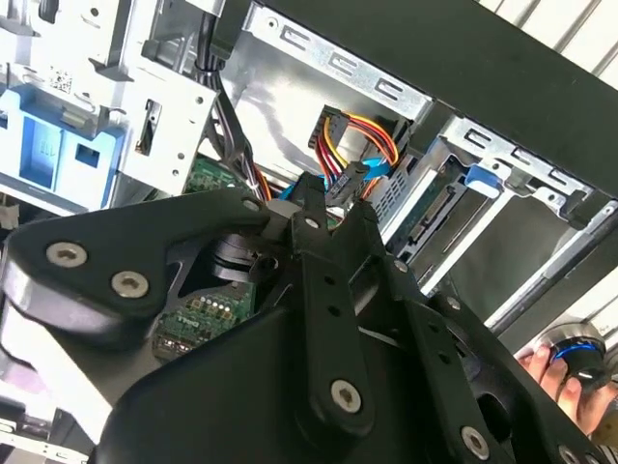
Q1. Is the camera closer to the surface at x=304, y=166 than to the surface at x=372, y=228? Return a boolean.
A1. false

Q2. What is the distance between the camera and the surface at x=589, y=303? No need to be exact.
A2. approx. 43 centimetres

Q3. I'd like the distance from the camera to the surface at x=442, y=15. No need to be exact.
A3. approx. 14 centimetres

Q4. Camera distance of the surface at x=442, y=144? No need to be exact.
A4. approx. 21 centimetres

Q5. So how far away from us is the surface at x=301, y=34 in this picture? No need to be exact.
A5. approx. 15 centimetres

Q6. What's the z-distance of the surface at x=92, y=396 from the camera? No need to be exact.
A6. approx. 6 centimetres

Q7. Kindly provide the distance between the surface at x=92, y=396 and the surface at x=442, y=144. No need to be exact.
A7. approx. 20 centimetres

